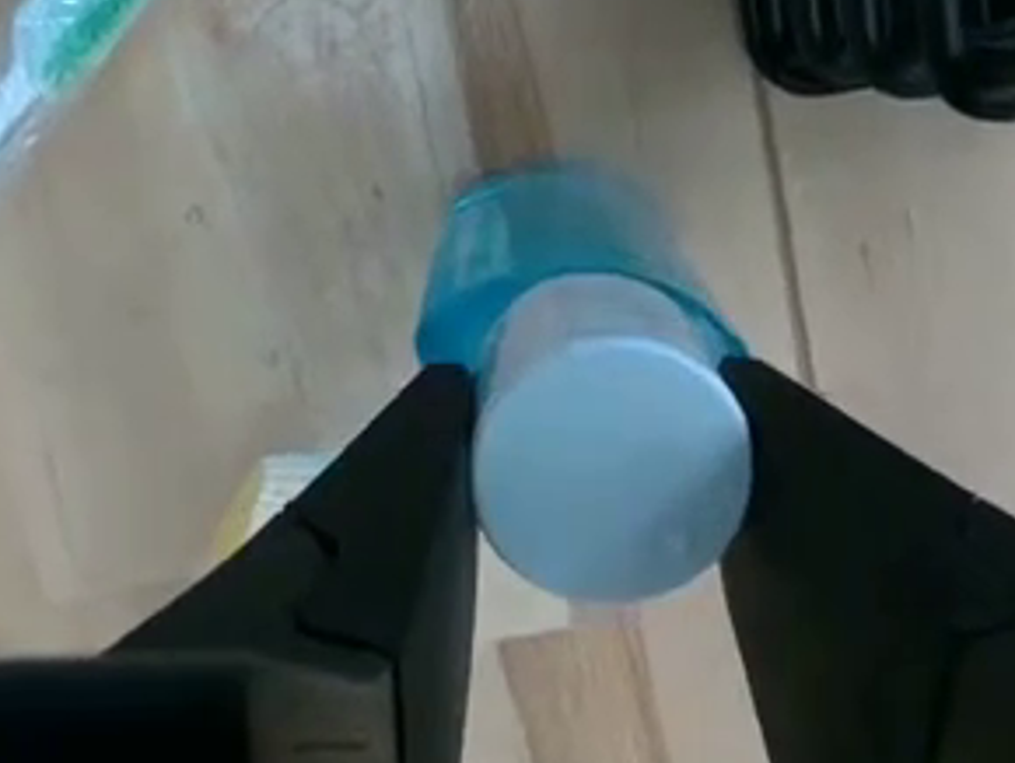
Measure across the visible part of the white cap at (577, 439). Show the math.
True size ≈ 2.1 cm
Edge pixels: (477, 439), (747, 439)
Apparent size = 747 - 477 = 270 px
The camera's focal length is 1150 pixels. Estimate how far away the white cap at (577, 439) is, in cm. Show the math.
Depth = focal length × true size / apparent size = 1150 × 2.1 / 270 = 8.9 cm
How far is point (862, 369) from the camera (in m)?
0.18
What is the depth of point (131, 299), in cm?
18.3
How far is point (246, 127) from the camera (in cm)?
17.8
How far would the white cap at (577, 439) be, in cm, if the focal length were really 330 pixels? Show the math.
Depth = focal length × true size / apparent size = 330 × 2.1 / 270 = 2.6 cm
